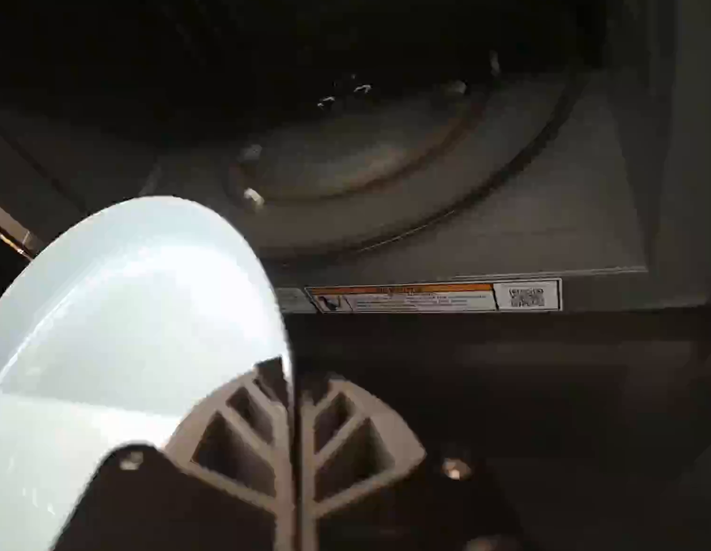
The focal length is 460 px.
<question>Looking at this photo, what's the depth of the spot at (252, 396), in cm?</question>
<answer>9.9 centimeters</answer>
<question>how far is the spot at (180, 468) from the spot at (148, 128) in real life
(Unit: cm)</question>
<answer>37.9 centimeters</answer>
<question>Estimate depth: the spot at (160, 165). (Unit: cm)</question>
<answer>37.9 centimeters</answer>
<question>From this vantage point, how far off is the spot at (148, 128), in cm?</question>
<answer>37.8 centimeters</answer>
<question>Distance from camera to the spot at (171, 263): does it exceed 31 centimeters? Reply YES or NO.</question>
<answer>NO</answer>
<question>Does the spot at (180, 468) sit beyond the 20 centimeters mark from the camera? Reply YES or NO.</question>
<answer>NO</answer>
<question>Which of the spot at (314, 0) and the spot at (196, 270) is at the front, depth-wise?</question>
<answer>the spot at (196, 270)</answer>
